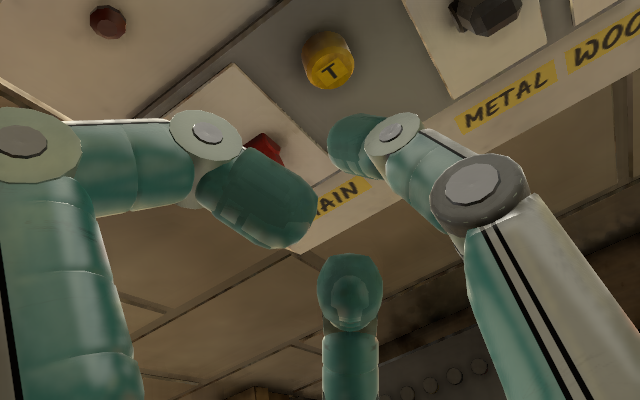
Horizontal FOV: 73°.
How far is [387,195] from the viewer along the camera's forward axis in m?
0.25

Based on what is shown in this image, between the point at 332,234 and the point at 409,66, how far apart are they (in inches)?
4.90

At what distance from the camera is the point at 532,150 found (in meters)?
0.42

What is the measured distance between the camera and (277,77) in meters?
0.17

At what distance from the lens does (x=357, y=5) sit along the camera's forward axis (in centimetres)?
15.2

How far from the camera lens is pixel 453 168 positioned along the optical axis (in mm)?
87

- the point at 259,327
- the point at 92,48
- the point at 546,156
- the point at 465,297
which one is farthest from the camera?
the point at 465,297

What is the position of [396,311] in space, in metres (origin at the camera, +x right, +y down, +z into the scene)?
(0.118, 0.173, 0.665)

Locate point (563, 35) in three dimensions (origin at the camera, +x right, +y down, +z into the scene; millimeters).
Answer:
(104, -70, 183)

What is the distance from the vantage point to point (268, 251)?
0.45 metres

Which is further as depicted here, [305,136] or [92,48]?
[305,136]

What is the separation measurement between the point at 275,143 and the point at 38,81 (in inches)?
3.55

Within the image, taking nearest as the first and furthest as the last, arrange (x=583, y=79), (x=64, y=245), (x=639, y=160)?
1. (x=64, y=245)
2. (x=583, y=79)
3. (x=639, y=160)

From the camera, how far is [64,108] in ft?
0.53

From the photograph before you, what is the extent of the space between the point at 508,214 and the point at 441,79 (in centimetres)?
12.8

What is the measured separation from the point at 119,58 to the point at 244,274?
1.183 feet

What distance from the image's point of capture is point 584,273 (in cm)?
6.2

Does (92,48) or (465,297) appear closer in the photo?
(92,48)

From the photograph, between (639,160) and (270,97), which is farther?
(639,160)

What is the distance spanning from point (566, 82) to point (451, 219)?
176 millimetres

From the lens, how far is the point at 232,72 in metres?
0.16

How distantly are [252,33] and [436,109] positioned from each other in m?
0.09

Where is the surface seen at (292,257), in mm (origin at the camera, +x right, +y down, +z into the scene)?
(-31, 64, 477)
